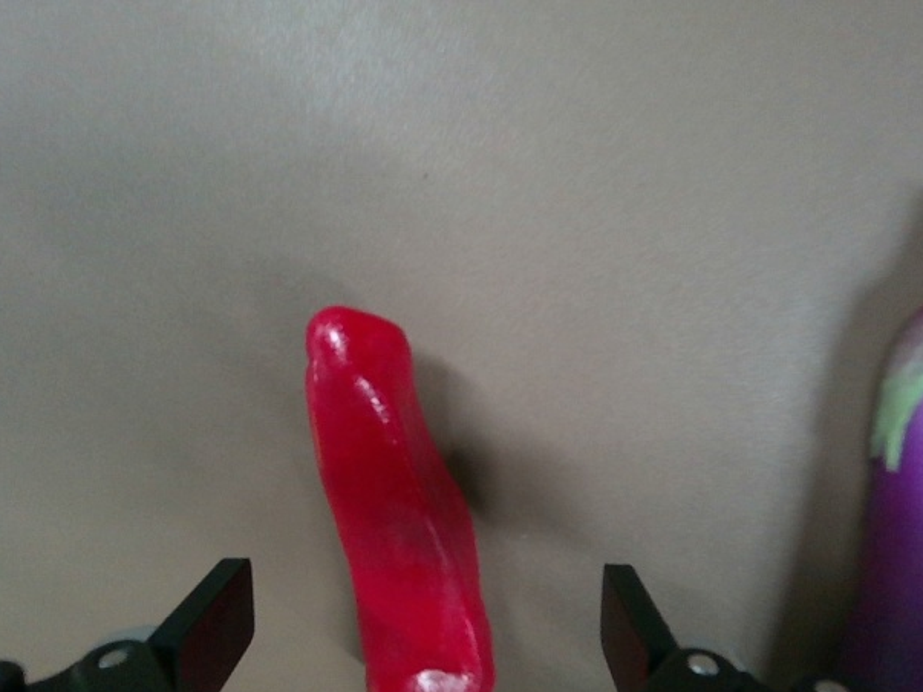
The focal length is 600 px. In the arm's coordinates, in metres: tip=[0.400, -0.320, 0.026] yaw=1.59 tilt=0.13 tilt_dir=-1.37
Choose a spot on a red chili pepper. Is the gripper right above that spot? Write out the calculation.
Red chili pepper: at (397, 504)
Spot straight below the gripper: (428, 598)
Error right in the picture ≈ -0.005 m
Error up in the picture ≈ 0.031 m
Picture right, in the arm's axes = (cos(yaw), sin(yaw)) = (cos(1.59), sin(1.59)) = (-0.019, 1.000)
Picture up, in the arm's axes = (-sin(yaw), cos(yaw)) = (-1.000, -0.019)
Move = error right × picture right + error up × picture up = -0.005 × (-0.019, 1.000) + 0.031 × (-1.000, -0.019) = (-0.031, -0.006) m
Target = tip + move = (0.400, -0.320) + (-0.031, -0.006) = (0.369, -0.326) m
Length of the move = √((-0.031)² + (-0.006)²) = 0.032 m
Lined up (within 0.02 m)? 0.032 ≥ 0.02, so no
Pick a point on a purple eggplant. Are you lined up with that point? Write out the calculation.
Purple eggplant: at (897, 631)
Spot straight below the gripper: (428, 598)
Error right in the picture ≈ 0.124 m
Error up in the picture ≈ -0.006 m
Picture right, in the arm's axes = (cos(yaw), sin(yaw)) = (cos(1.59), sin(1.59)) = (-0.019, 1.000)
Picture up, in the arm's axes = (-sin(yaw), cos(yaw)) = (-1.000, -0.019)
Move = error right × picture right + error up × picture up = 0.124 × (-0.019, 1.000) + (-0.006) × (-1.000, -0.019) = (0.004, 0.124) m
Target = tip + move = (0.400, -0.320) + (0.004, 0.124) = (0.404, -0.196) m
Length of the move = √(0.004² + 0.124²) = 0.124 m
Lined up (within 0.02 m)? 0.124 ≥ 0.02, so no
